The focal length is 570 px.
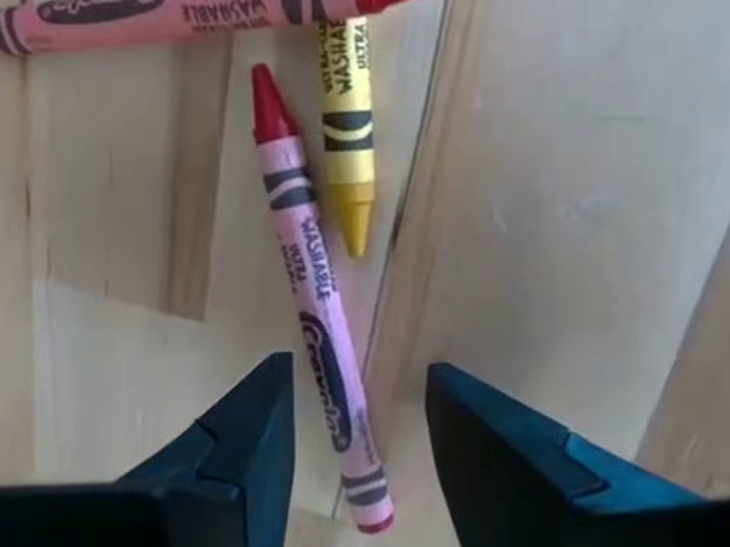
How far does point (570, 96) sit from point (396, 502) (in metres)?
0.077

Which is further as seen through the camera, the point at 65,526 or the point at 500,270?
the point at 500,270

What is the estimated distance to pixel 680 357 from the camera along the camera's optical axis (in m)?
0.090

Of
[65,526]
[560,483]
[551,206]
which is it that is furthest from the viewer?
[551,206]

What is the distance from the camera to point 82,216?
0.106 metres

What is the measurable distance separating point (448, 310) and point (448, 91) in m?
0.034

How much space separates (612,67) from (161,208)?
3.02 inches

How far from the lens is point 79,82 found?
0.325 feet

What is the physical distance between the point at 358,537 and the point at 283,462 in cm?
4.0

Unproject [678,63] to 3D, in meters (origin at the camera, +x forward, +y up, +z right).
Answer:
(0.079, 0.028, 0.042)

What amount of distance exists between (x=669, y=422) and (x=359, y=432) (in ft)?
0.165

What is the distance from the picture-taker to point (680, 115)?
3.18 inches

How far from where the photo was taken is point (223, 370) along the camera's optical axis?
0.109 metres

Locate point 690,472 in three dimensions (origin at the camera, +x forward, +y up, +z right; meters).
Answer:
(0.096, -0.033, 0.053)

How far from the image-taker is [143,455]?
0.119 metres

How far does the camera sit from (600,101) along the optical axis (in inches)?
3.23

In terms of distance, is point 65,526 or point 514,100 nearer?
point 65,526

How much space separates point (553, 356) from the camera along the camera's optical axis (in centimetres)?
9.4

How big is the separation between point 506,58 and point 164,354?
82mm

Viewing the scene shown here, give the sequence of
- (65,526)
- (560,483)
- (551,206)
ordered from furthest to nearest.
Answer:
(551,206) → (560,483) → (65,526)

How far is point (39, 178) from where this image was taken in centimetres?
10.6

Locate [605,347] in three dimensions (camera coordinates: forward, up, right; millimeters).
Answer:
(92, -12, 38)

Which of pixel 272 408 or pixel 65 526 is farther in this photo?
pixel 272 408
